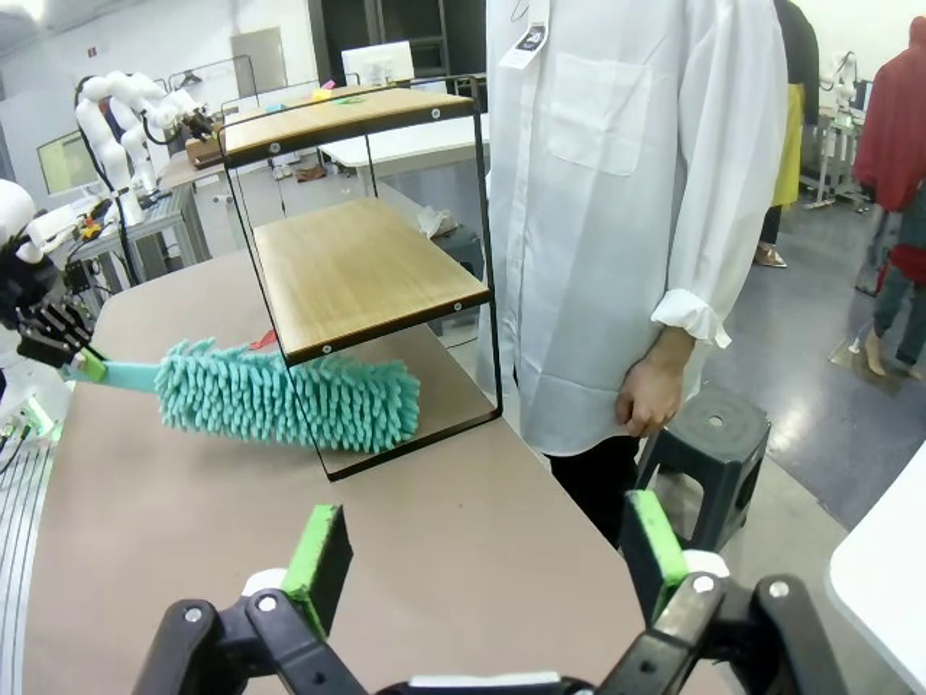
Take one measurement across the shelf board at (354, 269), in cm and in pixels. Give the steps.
Actual size ≈ 19.7 cm
Edge pixels: (268, 298), (433, 244)
Size in pixels = √((433 − 268)² + (298 − 244)²) = 174 px
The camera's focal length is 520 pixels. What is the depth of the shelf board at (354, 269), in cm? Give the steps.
Distance = focal length × actual size / size in pixels = 520 × 19.7 / 174 = 58.9 cm
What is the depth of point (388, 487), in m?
0.51
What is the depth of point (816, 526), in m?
1.23
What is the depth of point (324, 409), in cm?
52.9
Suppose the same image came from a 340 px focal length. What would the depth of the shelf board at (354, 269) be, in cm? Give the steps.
Distance = focal length × actual size / size in pixels = 340 × 19.7 / 174 = 38.5 cm
